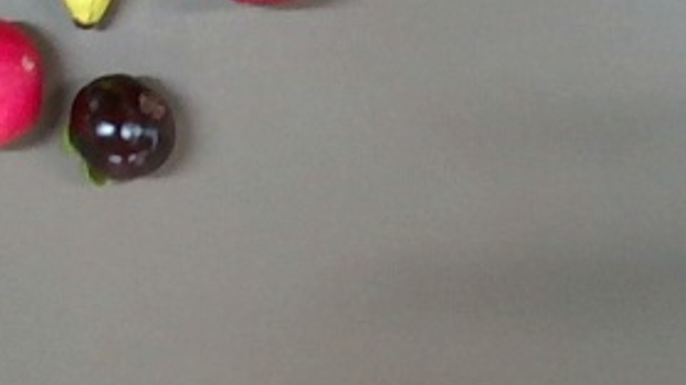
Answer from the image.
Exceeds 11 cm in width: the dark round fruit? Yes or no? no
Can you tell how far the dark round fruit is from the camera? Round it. 53 cm
